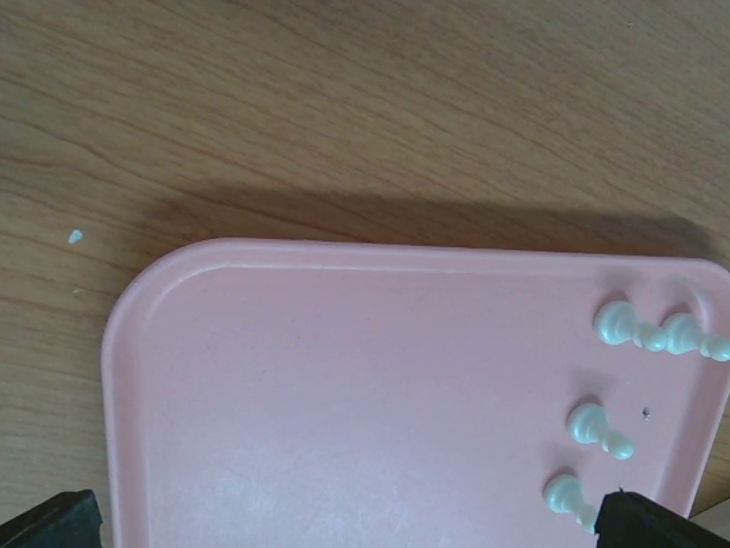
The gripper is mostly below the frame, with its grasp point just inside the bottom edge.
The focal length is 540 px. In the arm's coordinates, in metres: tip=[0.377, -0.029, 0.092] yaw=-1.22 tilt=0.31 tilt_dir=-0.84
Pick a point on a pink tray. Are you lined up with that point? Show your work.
Pink tray: pixel (336, 418)
Where the gripper would land: (277, 369)
Offset right in the image ≈ 0.019 m
Offset up in the image ≈ -0.019 m
Image right, in the arm's axes = (cos(yaw), sin(yaw)) = (cos(-1.22), sin(-1.22)) = (0.344, -0.939)
Image up, in the arm's axes = (-sin(yaw), cos(yaw)) = (0.939, 0.344)
Move = offset right × image right + offset up × image up = 0.019 × (0.344, -0.939) + (-0.019) × (0.939, 0.344) = (-0.011, -0.024) m
Target = tip + move = (0.377, -0.029) + (-0.011, -0.024) = (0.366, -0.053) m
Distance to move = √((-0.011)² + (-0.024)²) = 0.026 m
Lined up (within 0.02 m)? 0.026 ≥ 0.02, so no
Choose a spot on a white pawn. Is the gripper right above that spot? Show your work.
White pawn: pixel (616, 323)
Where the gripper would land: (277, 369)
Offset right in the image ≈ 0.119 m
Offset up in the image ≈ 0.007 m
Image right, in the arm's axes = (cos(yaw), sin(yaw)) = (cos(-1.22), sin(-1.22)) = (0.344, -0.939)
Image up, in the arm's axes = (-sin(yaw), cos(yaw)) = (0.939, 0.344)
Move = offset right × image right + offset up × image up = 0.119 × (0.344, -0.939) + 0.007 × (0.939, 0.344) = (0.048, -0.109) m
Target = tip + move = (0.377, -0.029) + (0.048, -0.109) = (0.425, -0.138) m
Distance to move = √(0.048² + (-0.109)²) = 0.119 m
Lined up (within 0.02 m)? 0.119 ≥ 0.02, so no
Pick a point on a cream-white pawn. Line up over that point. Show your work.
Cream-white pawn: pixel (686, 337)
Where the gripper would land: (277, 369)
Offset right in the image ≈ 0.148 m
Offset up in the image ≈ 0.000 m
Image right, in the arm's axes = (cos(yaw), sin(yaw)) = (cos(-1.22), sin(-1.22)) = (0.344, -0.939)
Image up, in the arm's axes = (-sin(yaw), cos(yaw)) = (0.939, 0.344)
Move = offset right × image right + offset up × image up = 0.148 × (0.344, -0.939) + 0.000 × (0.939, 0.344) = (0.051, -0.139) m
Target = tip + move = (0.377, -0.029) + (0.051, -0.139) = (0.428, -0.168) m
Distance to move = √(0.051² + (-0.139)²) = 0.148 m
Already lined up (within 0.02 m)? 0.148 ≥ 0.02, so no
